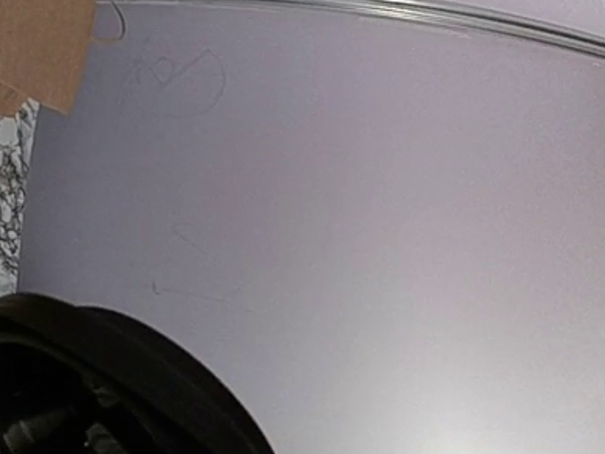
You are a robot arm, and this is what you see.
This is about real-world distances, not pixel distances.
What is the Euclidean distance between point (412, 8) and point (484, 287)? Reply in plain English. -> The vector from point (412, 8) to point (484, 287) has a length of 44.0 cm.
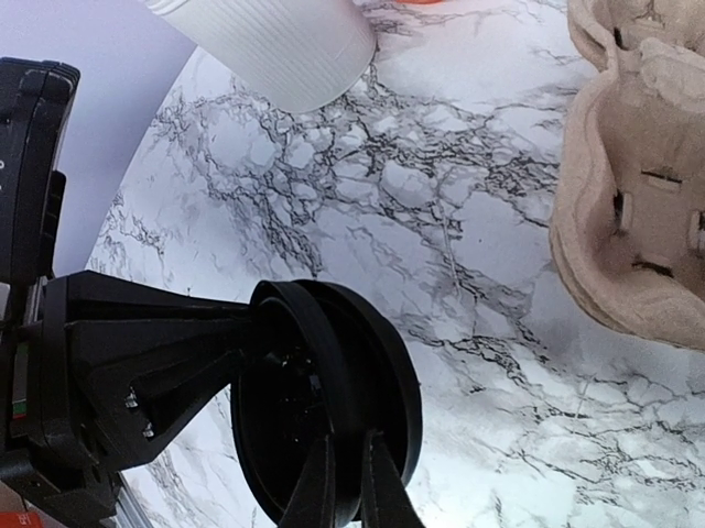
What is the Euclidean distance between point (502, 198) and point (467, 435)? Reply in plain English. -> The vector from point (502, 198) to point (467, 435) has a length of 12.4 cm.
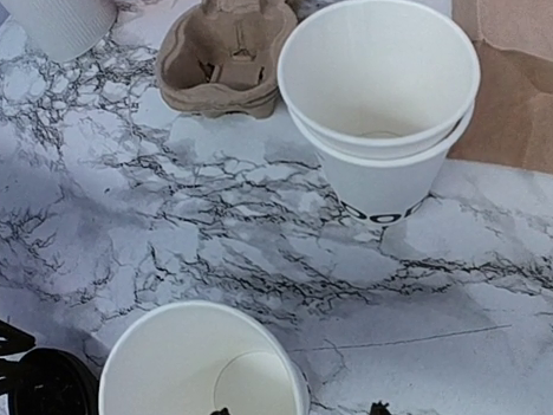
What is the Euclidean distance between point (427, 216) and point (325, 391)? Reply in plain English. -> The vector from point (427, 216) to point (325, 391) has a length of 13.2 cm.
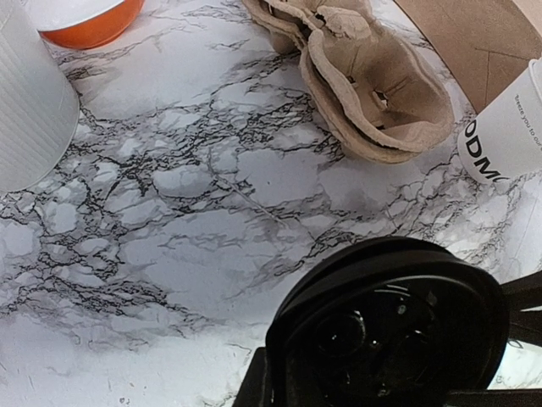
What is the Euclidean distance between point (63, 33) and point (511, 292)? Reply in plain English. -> The vector from point (63, 33) to point (511, 292) has a length of 29.7 cm.
